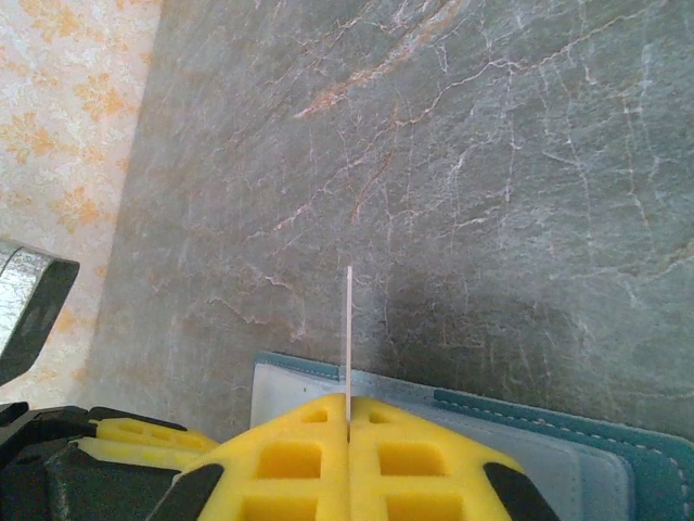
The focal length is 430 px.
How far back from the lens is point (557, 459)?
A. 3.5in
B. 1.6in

A. 3.5in

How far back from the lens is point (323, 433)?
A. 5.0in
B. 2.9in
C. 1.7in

B. 2.9in

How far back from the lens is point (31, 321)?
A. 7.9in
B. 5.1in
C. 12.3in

B. 5.1in

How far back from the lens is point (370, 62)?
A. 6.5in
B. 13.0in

A. 6.5in

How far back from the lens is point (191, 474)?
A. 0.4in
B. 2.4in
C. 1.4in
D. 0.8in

B. 2.4in

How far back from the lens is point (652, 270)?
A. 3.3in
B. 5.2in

A. 3.3in

